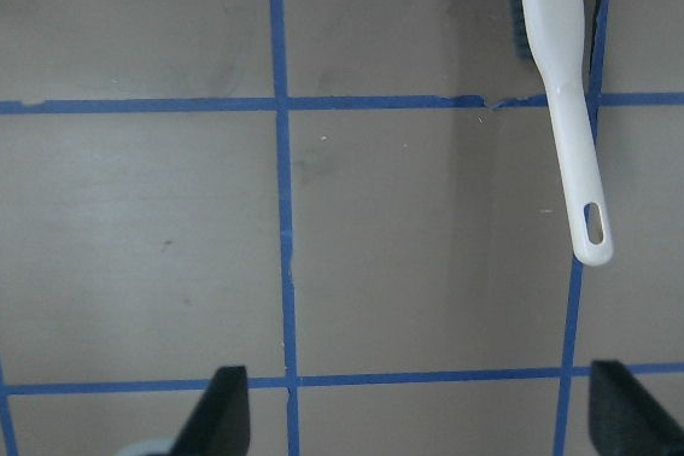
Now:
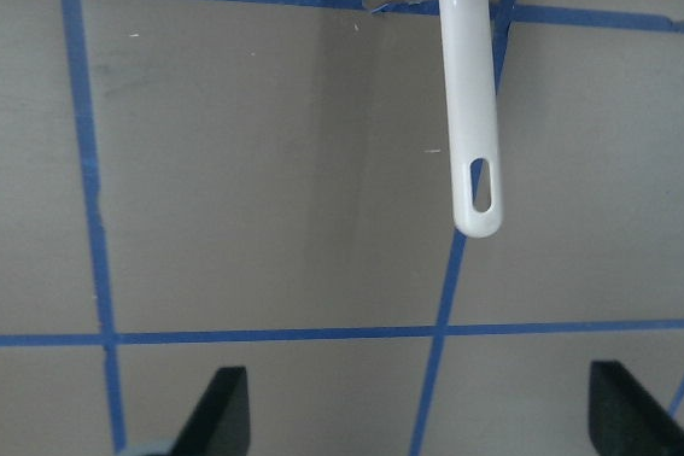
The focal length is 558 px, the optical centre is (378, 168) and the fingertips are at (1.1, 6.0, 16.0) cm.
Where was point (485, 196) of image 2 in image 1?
[598, 232]
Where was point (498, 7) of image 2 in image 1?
[588, 97]
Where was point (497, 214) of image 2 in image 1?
[609, 246]
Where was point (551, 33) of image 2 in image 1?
[632, 112]
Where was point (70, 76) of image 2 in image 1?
[277, 170]
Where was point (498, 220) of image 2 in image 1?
[610, 251]
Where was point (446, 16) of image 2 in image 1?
[553, 101]
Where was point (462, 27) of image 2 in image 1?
[567, 109]
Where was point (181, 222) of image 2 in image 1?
[350, 278]
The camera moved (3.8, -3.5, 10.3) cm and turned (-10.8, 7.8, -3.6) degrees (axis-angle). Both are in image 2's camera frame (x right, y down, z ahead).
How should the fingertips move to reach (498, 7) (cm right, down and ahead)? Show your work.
Match in image 1: (588, 97)
Lens distortion: small
With the camera's turn undone = (588, 97) rotated by (10.8, -7.8, 3.6) degrees = (519, 3)
Shift in x = 519 - 498 = 21 px
Pixels from centre = 519 - 378 = 141 px
Depth = (focal length · move right - pixels from centre · move ahead) / shift = (558 · 3.8 - 141 · 10.3) / 21 = (2120.4 - 1452.3) / 21 = 668.1 / 21 = 31.8 cm
Right of the camera = (x - centre x) · depth / focal length = (498 - 378) · 31.8 / 558 = 6.8 cm
Down from the camera = (y - centre y) · depth / focal length = (7 - 168) · 31.8 / 558 = -9.2 cm
From the fingertips = (right, down, depth) - fingertips = (6.8, -9.2, 31.8) - (1.1, 6.0, 16.0) = (5.7, -15.2, 15.8) cm
Between the fingers? no
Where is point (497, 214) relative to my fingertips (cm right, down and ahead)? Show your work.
Match in image 1: (609, 246)
Lens distortion: small
With the camera's turn undone = (609, 246) rotated by (10.8, -7.8, 3.6) degrees = (521, 150)
Shift in y = 150 - 214 = -64 px
Pixels from centre = 150 - 168 = -18 px
Depth = (focal length · move down - pixels from centre · move ahead) / shift = (558 · (-3.5) - (-18) · 10.3) / (-64) = (-1953 - (-185.4)) / (-64) = -1767.6 / (-64) = 27.6 cm
Right of the camera = (x - centre x) · depth / focal length = (497 - 378) · 27.6 / 558 = 5.9 cm
Down from the camera = (y - centre y) · depth / focal length = (214 - 168) · 27.6 / 558 = 2.3 cm
From the fingertips = (right, down, depth) - fingertips = (5.9, 2.3, 27.6) - (1.1, 6.0, 16.0) = (4.8, -3.7, 11.6) cm
Between the fingers? no
